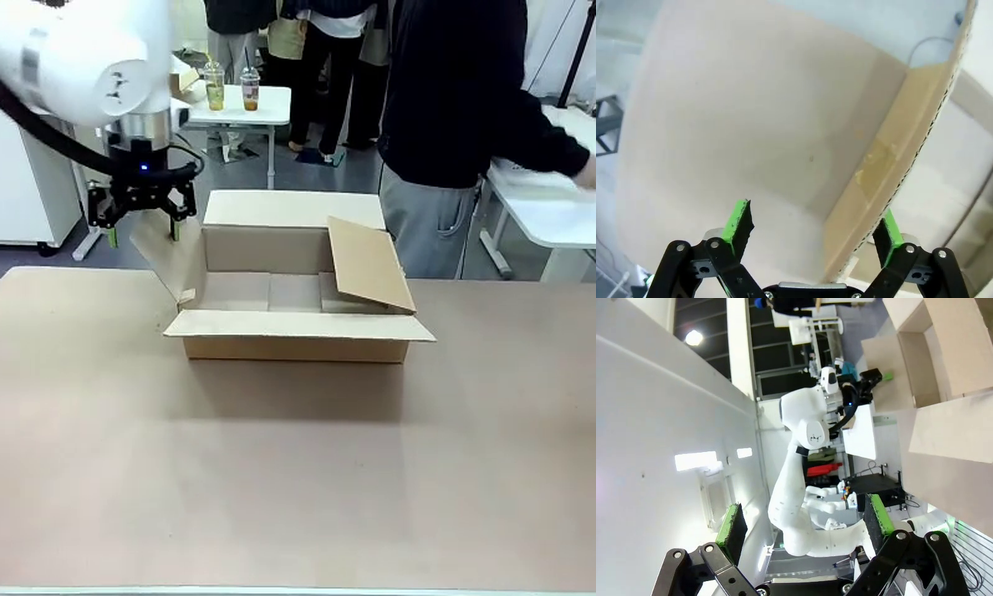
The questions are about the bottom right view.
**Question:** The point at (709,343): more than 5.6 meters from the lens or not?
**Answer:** no

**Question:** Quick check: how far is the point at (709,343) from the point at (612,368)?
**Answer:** distance from the point at (709,343) to the point at (612,368) is roughly 3.13 meters

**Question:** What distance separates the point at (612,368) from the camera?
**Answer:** From where the picture was taken, the point at (612,368) is about 1.04 meters away.

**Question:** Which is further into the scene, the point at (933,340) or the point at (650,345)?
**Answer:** Ranking the point at (933,340) and the point at (650,345) by depth, the farther comes out as the point at (650,345).

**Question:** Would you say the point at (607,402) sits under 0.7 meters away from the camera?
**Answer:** no

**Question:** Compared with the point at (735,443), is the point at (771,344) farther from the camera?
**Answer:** yes

